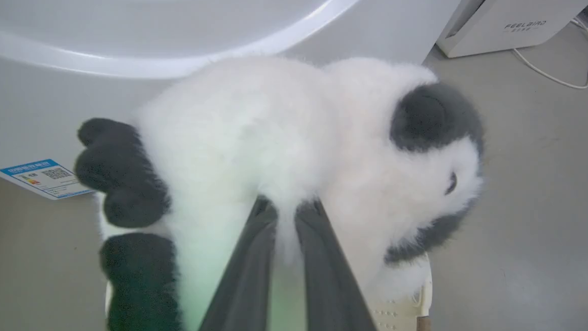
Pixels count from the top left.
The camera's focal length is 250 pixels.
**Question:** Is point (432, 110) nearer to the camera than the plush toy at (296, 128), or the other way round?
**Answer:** the plush toy at (296, 128)

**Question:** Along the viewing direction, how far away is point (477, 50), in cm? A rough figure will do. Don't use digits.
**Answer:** sixty-six centimetres

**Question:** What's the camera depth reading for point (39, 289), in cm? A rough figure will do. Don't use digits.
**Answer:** thirty-six centimetres

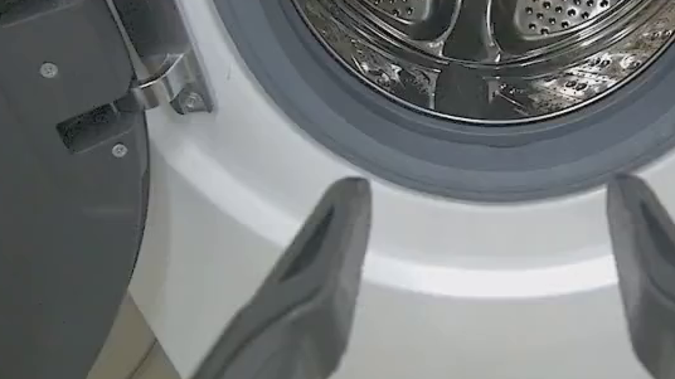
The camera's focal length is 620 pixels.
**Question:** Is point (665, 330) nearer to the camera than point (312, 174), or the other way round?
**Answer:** point (665, 330)

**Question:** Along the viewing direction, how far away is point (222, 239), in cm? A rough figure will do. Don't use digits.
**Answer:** forty-eight centimetres

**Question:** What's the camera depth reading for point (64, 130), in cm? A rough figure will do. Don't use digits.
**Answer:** thirty-seven centimetres

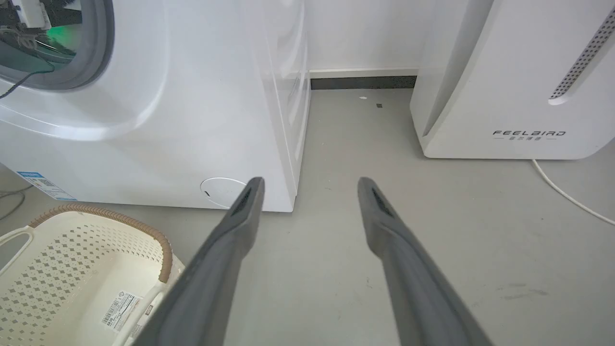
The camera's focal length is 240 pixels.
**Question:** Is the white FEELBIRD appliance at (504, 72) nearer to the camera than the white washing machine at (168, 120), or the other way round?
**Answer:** the white washing machine

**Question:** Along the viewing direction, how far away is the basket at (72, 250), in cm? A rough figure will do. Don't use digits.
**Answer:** forty-two centimetres

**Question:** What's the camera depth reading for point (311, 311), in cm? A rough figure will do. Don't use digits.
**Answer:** thirty-nine centimetres

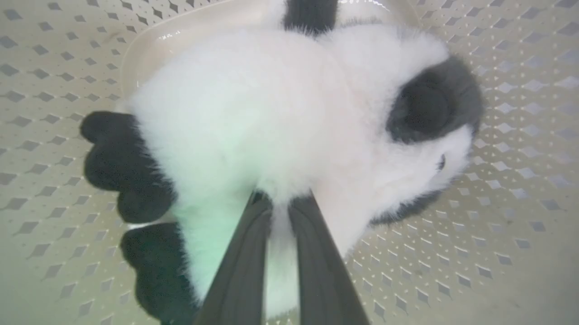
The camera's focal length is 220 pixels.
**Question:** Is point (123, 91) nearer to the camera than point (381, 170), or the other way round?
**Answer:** point (381, 170)

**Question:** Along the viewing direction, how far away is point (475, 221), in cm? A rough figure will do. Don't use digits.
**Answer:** fourteen centimetres

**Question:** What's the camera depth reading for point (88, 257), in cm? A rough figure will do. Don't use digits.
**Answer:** thirteen centimetres

